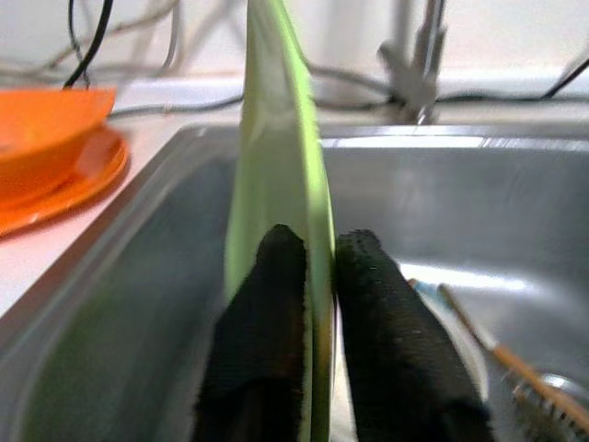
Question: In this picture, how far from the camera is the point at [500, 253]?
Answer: 16.5 inches.

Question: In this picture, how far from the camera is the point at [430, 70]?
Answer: 14.4 inches.

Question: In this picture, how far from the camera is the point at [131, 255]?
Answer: 10.3 inches.

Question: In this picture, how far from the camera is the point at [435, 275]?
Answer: 17.0 inches.

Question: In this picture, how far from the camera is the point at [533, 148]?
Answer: 14.0 inches.

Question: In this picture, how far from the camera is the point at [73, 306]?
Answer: 8.2 inches.

